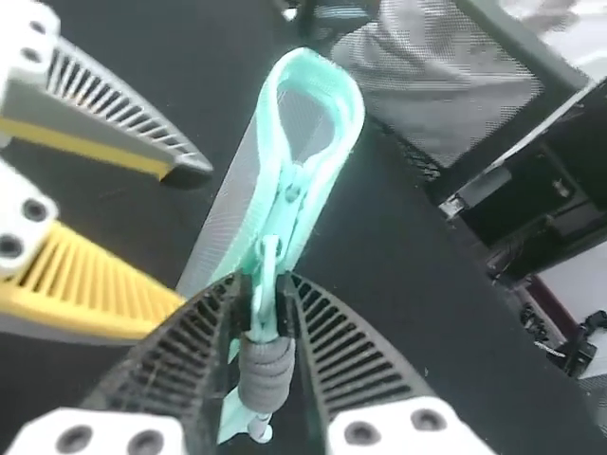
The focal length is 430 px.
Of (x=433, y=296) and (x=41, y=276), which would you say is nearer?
(x=41, y=276)

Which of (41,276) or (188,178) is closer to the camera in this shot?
(41,276)

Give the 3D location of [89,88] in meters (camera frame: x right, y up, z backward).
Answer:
(-0.071, 0.045, -0.138)

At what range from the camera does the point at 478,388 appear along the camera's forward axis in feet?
1.25

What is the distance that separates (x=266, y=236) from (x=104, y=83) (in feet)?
0.24

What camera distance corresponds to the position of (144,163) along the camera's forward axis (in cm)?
16.0

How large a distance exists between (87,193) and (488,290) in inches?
15.14

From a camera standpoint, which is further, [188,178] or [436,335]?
[436,335]

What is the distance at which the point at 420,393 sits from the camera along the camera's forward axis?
8.3 cm

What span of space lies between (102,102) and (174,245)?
20.0 centimetres

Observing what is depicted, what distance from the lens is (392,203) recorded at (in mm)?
450

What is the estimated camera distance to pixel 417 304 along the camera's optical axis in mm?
399

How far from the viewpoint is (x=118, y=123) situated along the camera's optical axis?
14.1 centimetres

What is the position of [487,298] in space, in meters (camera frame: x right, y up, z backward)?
(0.181, -0.072, -0.440)

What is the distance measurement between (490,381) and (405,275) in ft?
0.40

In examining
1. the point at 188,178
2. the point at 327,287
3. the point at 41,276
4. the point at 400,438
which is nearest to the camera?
the point at 400,438

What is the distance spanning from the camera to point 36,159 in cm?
31.6

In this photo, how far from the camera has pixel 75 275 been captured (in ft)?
0.36

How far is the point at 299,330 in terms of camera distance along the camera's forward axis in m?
0.10

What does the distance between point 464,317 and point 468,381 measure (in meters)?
0.06

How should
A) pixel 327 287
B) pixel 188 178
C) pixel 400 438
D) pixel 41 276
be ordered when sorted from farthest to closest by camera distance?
1. pixel 327 287
2. pixel 188 178
3. pixel 41 276
4. pixel 400 438

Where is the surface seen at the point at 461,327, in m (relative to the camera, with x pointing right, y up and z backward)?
(0.143, -0.095, -0.408)

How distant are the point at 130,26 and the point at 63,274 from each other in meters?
0.39
